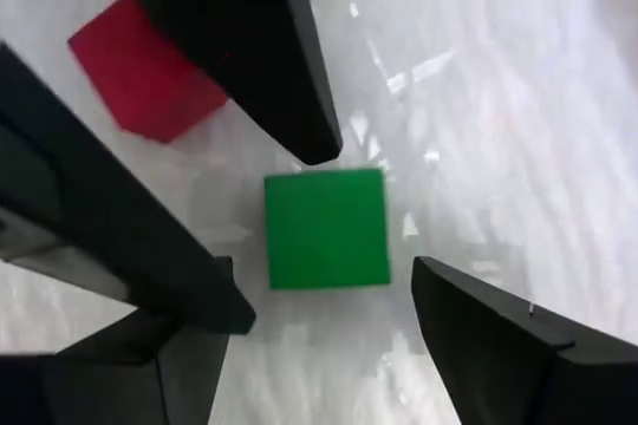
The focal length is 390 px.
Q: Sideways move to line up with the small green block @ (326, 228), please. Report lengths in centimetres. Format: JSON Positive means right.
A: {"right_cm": 0.2}
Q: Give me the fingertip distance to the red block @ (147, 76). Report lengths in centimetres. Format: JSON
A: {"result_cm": 7.5}
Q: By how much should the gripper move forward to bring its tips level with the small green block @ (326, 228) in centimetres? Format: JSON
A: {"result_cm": 0.5}
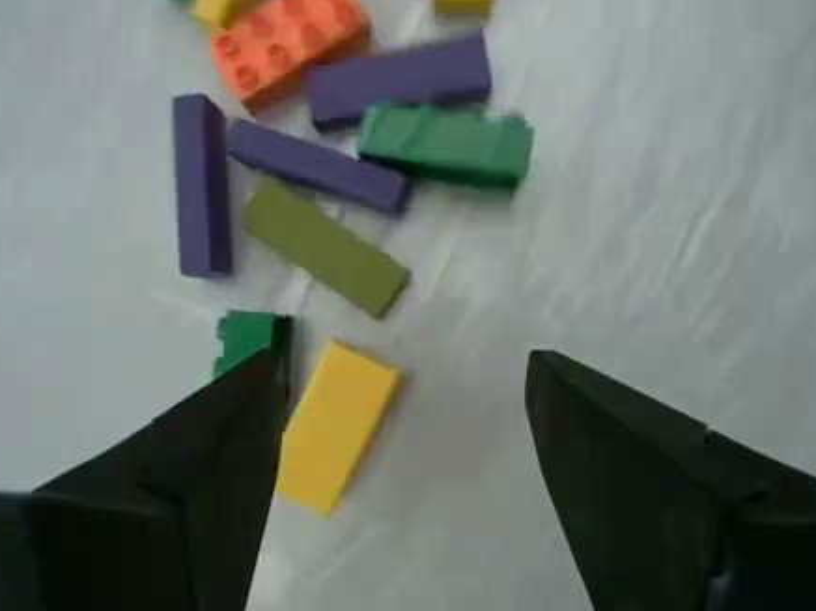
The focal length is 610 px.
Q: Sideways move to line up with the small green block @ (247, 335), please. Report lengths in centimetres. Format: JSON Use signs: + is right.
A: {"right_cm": -4.5}
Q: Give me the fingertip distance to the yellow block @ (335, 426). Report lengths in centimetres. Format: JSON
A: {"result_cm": 12.2}
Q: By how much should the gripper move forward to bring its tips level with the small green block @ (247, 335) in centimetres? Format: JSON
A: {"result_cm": 11.7}
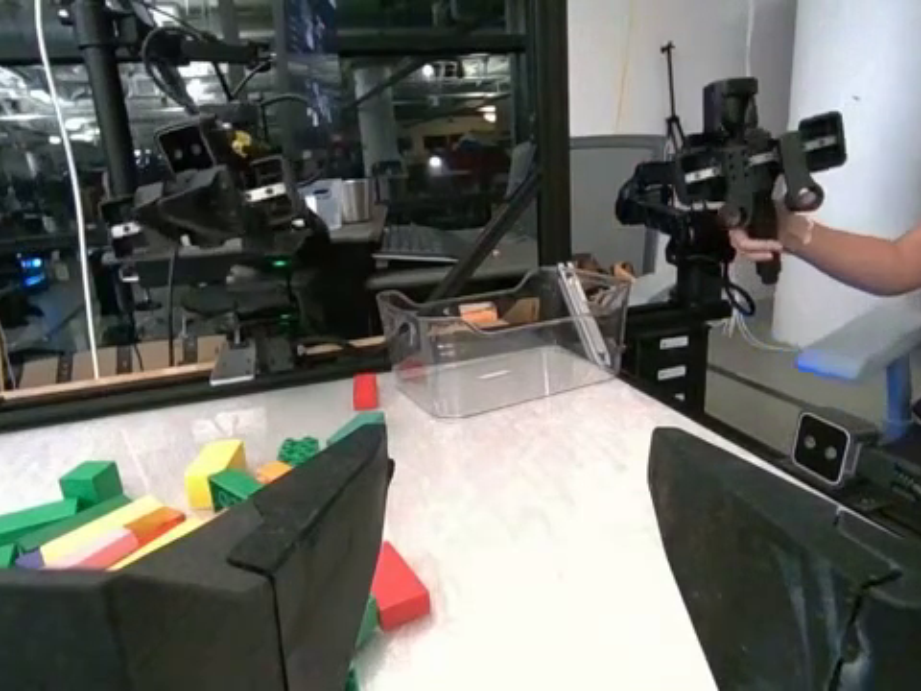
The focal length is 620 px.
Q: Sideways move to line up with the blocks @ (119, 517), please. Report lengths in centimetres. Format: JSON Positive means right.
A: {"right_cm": -23.9}
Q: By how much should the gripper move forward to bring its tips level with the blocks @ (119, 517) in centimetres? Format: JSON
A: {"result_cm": 26.4}
